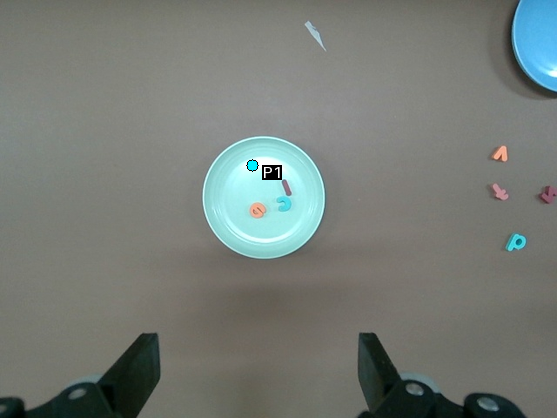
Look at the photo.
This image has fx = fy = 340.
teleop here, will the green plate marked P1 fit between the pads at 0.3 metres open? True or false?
True.
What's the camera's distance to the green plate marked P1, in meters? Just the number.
0.554
